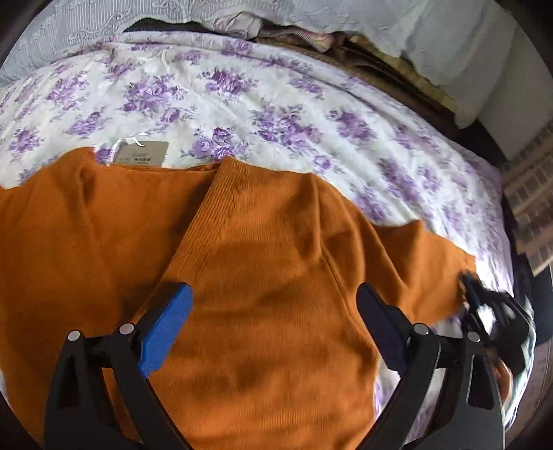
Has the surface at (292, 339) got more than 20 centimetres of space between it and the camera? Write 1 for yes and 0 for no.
0
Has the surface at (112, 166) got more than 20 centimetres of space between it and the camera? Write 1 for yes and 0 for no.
0
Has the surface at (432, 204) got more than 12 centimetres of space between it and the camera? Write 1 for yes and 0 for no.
1
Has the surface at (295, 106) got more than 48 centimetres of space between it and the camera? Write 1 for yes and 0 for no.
0
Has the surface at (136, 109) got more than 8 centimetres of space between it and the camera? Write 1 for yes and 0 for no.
1
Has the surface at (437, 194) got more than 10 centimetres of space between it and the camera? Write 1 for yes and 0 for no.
1
